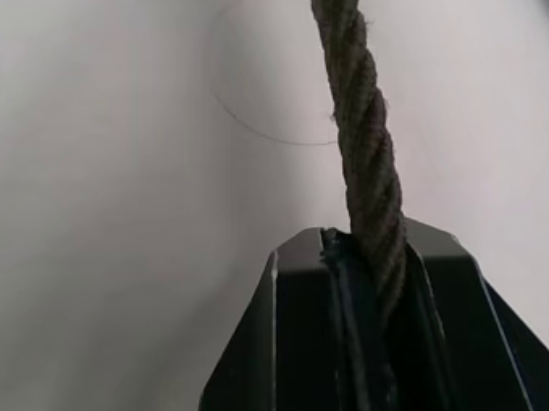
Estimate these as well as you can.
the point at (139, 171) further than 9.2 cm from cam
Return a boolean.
True
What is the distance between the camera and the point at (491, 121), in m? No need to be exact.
I'd estimate 0.13 m.
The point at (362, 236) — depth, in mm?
Approximately 73 mm.
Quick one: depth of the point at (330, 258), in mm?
It's about 73 mm away.
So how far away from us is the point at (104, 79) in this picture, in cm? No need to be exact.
The camera is 13 cm from the point at (104, 79).
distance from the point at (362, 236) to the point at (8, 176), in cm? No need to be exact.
Somewhere around 8 cm.
